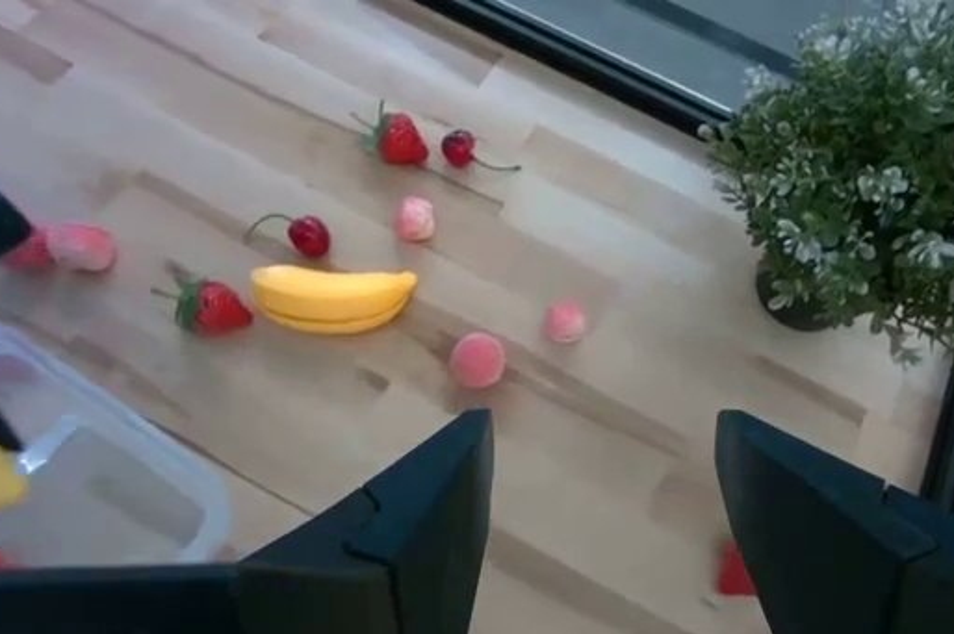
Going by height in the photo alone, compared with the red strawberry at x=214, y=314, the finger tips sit lower.
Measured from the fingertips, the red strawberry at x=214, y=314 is 31.5 centimeters away.
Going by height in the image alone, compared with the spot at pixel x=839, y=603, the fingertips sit higher.
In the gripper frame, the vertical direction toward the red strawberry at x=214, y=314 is down.
